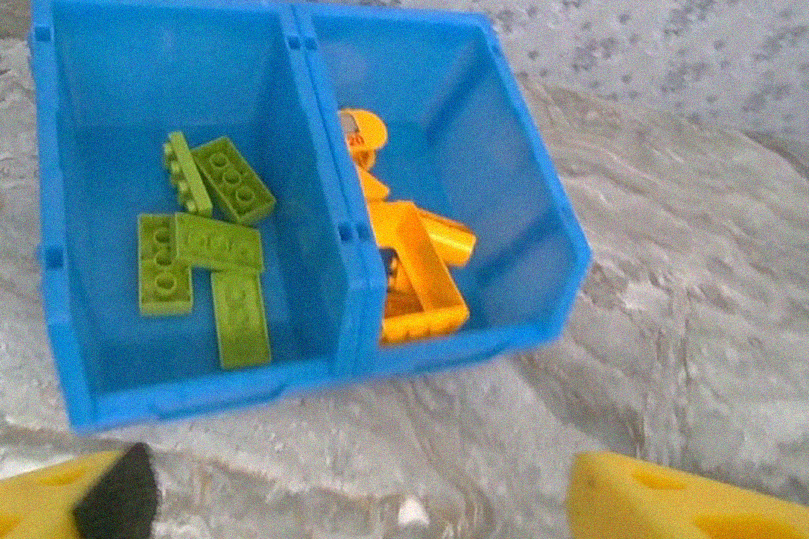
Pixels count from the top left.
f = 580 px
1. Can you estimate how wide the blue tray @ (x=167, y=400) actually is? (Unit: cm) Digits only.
30.2
